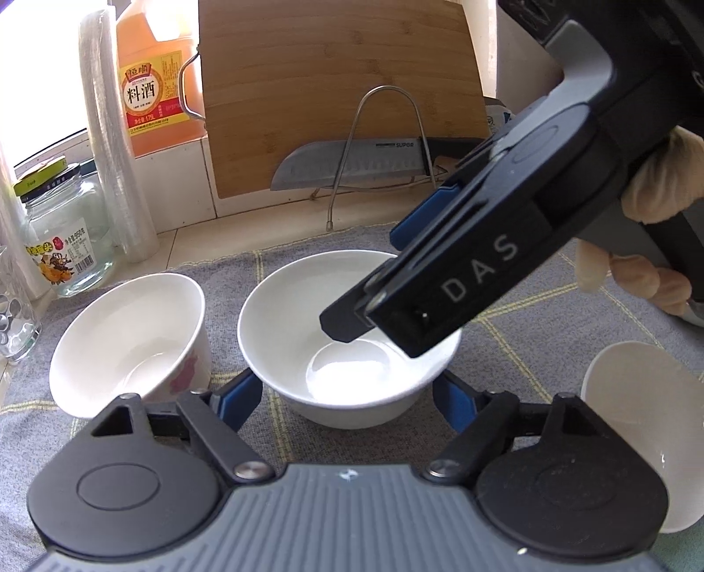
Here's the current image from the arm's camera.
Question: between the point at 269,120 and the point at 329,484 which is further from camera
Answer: point at 269,120

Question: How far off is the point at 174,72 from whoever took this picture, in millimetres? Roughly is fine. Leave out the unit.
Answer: 280

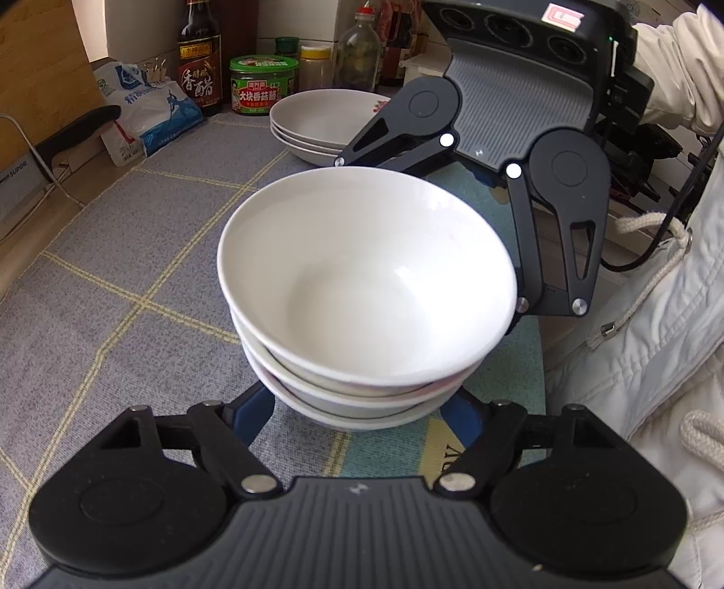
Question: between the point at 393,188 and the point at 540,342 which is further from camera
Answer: point at 540,342

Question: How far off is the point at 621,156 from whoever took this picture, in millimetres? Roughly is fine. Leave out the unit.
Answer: 554

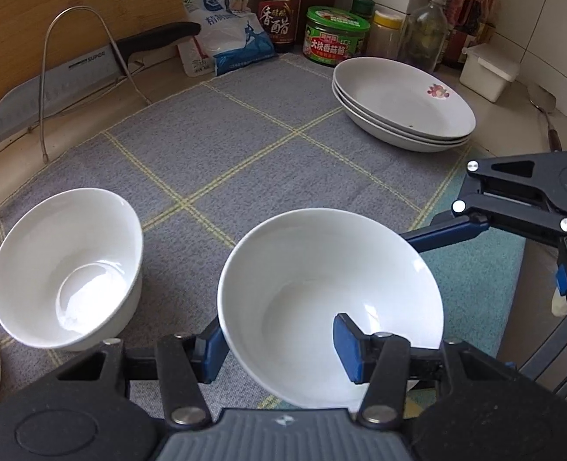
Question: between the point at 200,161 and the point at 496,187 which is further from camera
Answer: point at 200,161

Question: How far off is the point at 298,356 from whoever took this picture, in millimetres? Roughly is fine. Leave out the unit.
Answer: 159

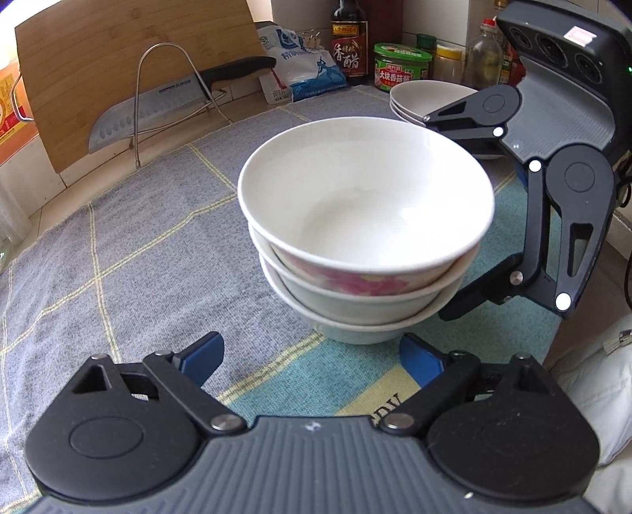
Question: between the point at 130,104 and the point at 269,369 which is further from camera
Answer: point at 130,104

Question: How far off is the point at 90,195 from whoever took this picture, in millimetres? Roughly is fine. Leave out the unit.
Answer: 308

